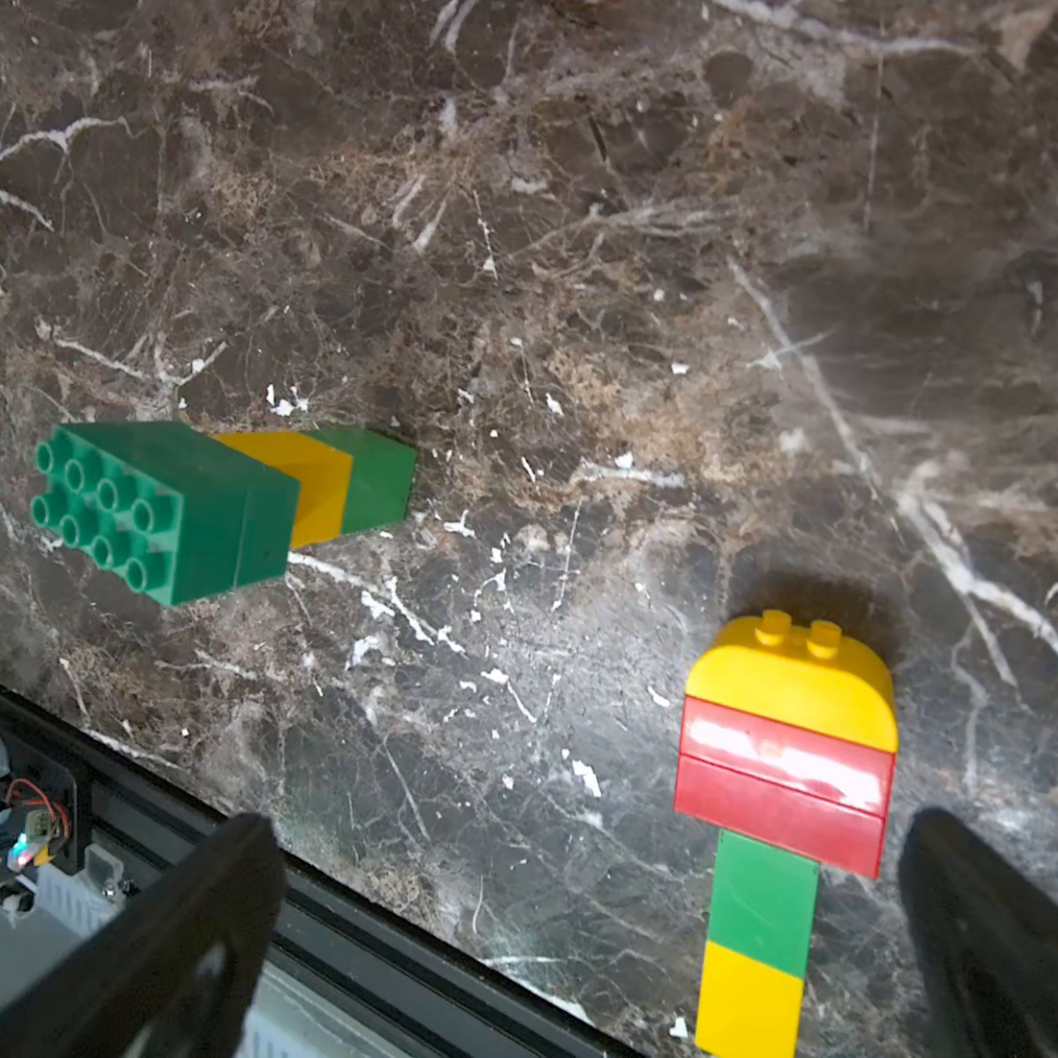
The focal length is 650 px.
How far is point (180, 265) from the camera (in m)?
0.335
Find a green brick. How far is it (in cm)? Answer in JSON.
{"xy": [762, 903], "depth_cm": 20.7}
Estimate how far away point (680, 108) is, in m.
0.227
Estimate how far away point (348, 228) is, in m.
0.289
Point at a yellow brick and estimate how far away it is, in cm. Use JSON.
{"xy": [750, 996], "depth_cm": 21.2}
